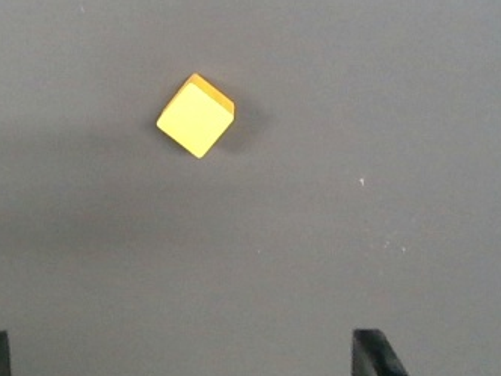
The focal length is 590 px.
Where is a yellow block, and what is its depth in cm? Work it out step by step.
Location: (198, 112)
Edge pixels: (177, 141), (218, 90)
Size in the image = sqrt((218 - 177)^2 + (141 - 90)^2) = 65 px
Actual size ≈ 5.7 cm
Depth = focal length * actual size / size in the image = 590 * 5.7 / 65 = 51.7 cm
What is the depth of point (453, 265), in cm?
58.9
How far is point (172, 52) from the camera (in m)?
0.546
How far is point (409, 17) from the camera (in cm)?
52.6
